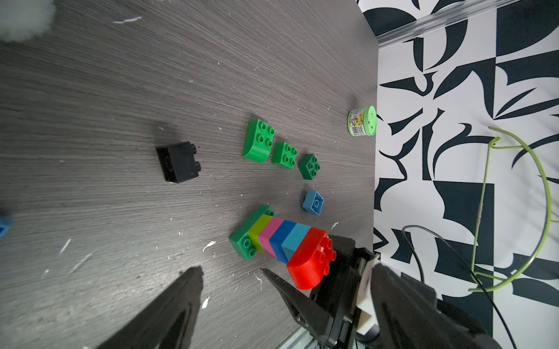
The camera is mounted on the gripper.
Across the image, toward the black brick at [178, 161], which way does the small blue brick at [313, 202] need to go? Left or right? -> left
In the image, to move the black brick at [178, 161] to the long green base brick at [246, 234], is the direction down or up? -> down
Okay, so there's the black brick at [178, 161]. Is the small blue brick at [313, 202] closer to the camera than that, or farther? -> farther
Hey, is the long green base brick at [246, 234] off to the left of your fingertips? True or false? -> true
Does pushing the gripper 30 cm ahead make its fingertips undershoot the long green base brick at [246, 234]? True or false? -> false
